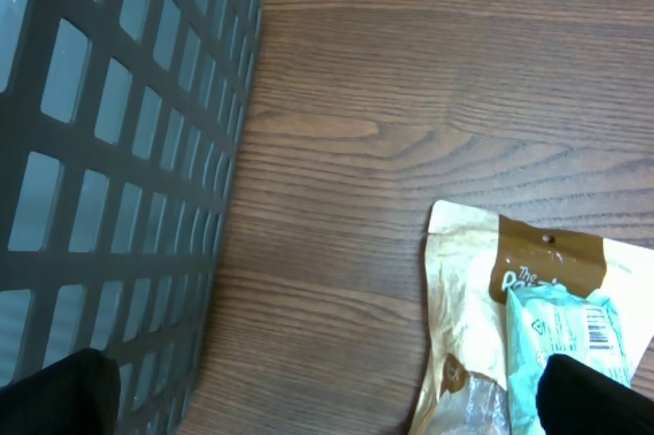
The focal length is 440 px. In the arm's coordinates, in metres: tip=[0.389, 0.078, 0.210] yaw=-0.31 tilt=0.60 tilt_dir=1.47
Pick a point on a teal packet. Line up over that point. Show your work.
Teal packet: at (562, 322)
Spot straight below the gripper: (360, 307)
Offset right in the image ≈ 0.117 m
Offset up in the image ≈ -0.004 m
Image right, in the arm's axes = (cos(yaw), sin(yaw)) = (cos(-0.31), sin(-0.31)) = (0.952, -0.305)
Image up, in the arm's axes = (-sin(yaw), cos(yaw)) = (0.305, 0.952)
Move = offset right × image right + offset up × image up = 0.117 × (0.952, -0.305) + (-0.004) × (0.305, 0.952) = (0.110, -0.039) m
Target = tip + move = (0.389, 0.078) + (0.110, -0.039) = (0.499, 0.039) m
Distance to move = √(0.110² + (-0.039)²) = 0.117 m
Lined up before moving (within 0.02 m)? 0.117 ≥ 0.02, so no
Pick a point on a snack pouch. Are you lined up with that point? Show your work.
Snack pouch: at (493, 255)
Spot straight below the gripper: (360, 307)
Offset right in the image ≈ 0.084 m
Offset up in the image ≈ 0.035 m
Image right, in the arm's axes = (cos(yaw), sin(yaw)) = (cos(-0.31), sin(-0.31)) = (0.952, -0.305)
Image up, in the arm's axes = (-sin(yaw), cos(yaw)) = (0.305, 0.952)
Move = offset right × image right + offset up × image up = 0.084 × (0.952, -0.305) + 0.035 × (0.305, 0.952) = (0.091, 0.008) m
Target = tip + move = (0.389, 0.078) + (0.091, 0.008) = (0.480, 0.086) m
Distance to move = √(0.091² + 0.008²) = 0.091 m
Lined up (within 0.02 m)? 0.091 ≥ 0.02, so no
